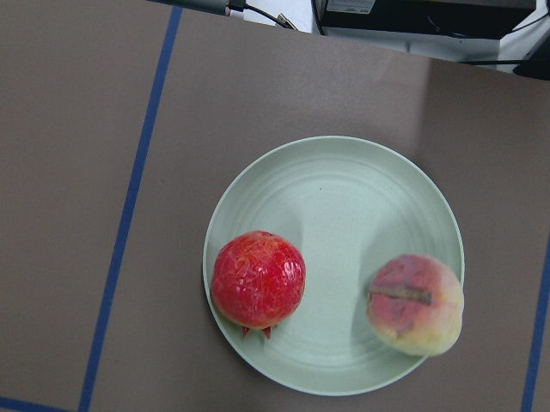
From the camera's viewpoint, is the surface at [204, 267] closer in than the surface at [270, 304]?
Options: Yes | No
No
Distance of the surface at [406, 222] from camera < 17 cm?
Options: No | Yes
No
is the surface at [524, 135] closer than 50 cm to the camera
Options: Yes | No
Yes
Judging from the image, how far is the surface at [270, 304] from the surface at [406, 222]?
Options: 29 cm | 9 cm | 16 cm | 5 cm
16 cm
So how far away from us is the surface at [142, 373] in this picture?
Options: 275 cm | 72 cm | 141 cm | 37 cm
37 cm
